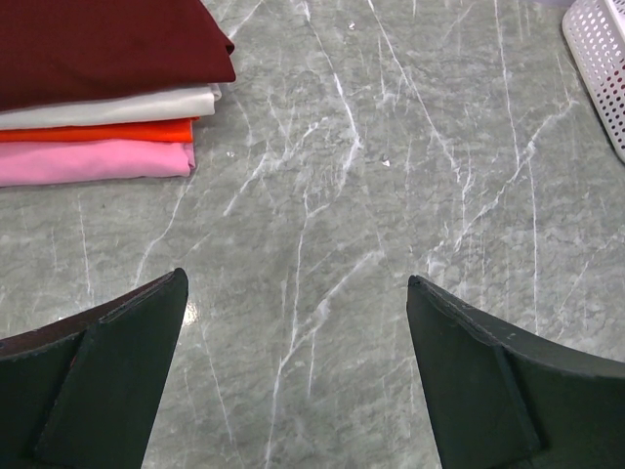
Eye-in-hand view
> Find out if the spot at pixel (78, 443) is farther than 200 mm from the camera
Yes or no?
No.
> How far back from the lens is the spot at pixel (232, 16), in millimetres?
Approx. 443 mm.
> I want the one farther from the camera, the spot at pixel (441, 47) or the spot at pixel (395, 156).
The spot at pixel (441, 47).
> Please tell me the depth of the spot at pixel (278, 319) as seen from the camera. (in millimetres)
Approx. 352 mm.
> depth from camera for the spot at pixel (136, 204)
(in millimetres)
Approx. 346 mm.
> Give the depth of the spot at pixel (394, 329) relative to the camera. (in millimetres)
Approx. 382 mm.
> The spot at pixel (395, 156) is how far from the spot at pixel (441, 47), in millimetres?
Approx. 207 mm.
